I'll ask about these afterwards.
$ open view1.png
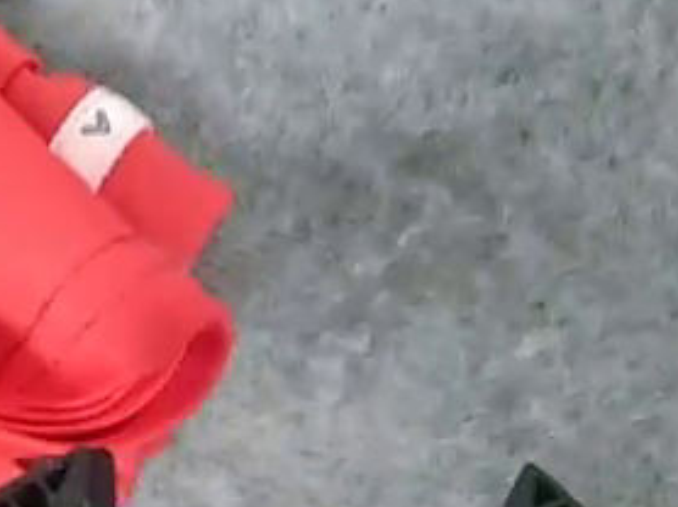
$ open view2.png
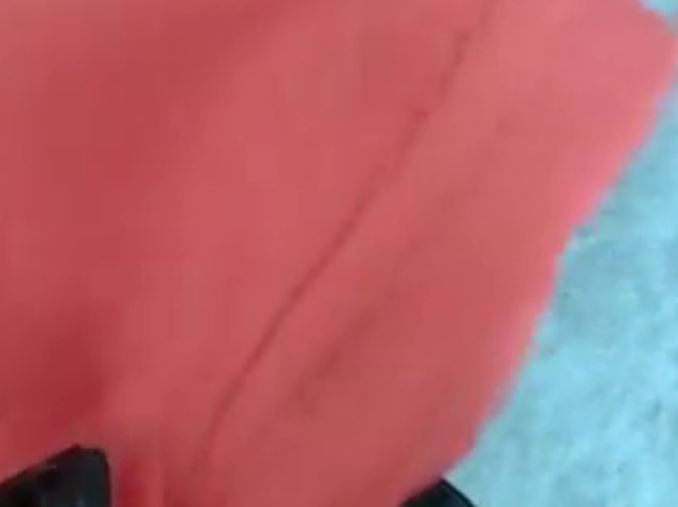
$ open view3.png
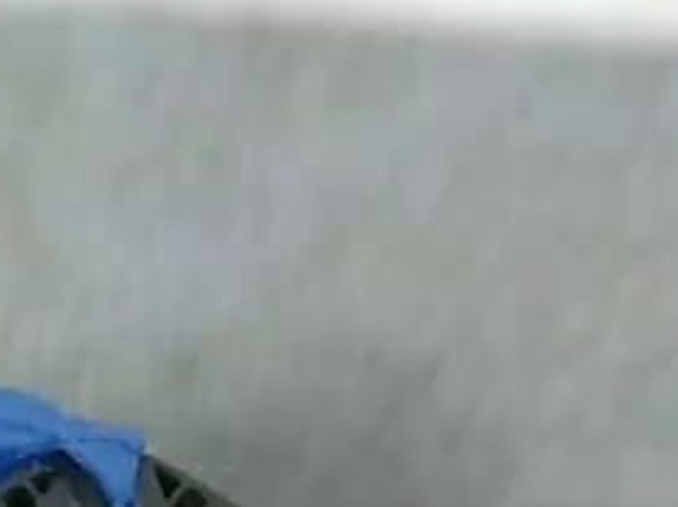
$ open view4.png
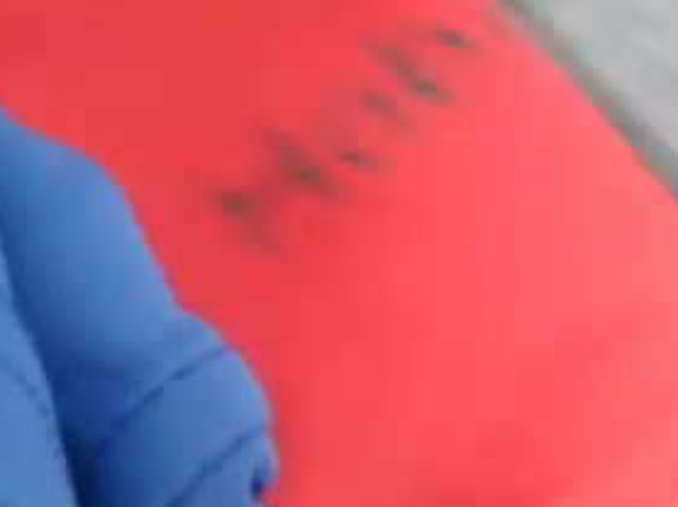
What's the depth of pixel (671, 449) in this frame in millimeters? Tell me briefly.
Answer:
Approximately 196mm.
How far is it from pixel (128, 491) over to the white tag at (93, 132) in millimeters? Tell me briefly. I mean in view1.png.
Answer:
~58mm
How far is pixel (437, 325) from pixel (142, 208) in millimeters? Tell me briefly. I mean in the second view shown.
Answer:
~36mm
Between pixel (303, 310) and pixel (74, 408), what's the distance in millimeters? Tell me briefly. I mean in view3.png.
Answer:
81mm
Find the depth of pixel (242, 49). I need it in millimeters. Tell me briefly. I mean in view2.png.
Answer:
Estimated at 114mm.
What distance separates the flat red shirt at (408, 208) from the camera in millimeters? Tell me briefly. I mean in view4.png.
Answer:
190mm, roughly.
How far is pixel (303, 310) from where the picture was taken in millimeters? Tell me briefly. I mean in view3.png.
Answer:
347mm from the camera.
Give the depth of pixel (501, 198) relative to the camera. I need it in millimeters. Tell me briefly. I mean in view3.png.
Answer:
Pixel (501, 198) sits about 396mm away.
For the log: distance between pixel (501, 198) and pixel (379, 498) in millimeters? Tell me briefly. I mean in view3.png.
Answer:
Roughly 127mm.
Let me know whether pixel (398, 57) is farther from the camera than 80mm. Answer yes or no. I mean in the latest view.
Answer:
Yes.
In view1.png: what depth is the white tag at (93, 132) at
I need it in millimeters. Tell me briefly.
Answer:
It's roughly 173mm from the lens.
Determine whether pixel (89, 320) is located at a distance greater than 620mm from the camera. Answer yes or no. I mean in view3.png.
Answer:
No.
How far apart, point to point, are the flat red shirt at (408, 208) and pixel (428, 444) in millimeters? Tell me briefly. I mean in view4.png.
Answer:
Just about 41mm.
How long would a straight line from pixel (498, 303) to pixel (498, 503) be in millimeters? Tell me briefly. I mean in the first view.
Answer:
Roughly 37mm.
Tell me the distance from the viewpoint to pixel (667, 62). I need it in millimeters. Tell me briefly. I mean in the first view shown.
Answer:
About 212mm from the camera.
